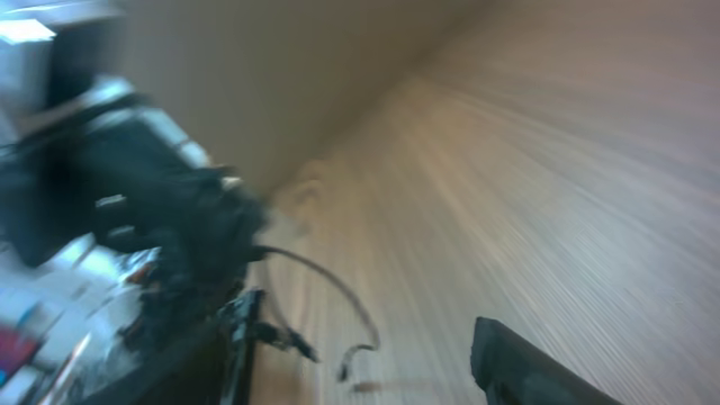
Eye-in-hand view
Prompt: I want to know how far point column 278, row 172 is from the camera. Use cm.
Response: Approximately 97.4 cm

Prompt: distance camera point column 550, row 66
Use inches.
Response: Approximately 18.1 in

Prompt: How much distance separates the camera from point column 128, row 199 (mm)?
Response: Approximately 176 mm

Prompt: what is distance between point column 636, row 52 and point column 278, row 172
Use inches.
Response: Approximately 30.9 in

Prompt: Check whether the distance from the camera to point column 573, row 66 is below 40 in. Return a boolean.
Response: True

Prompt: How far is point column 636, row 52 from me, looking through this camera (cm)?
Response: Approximately 37.3 cm

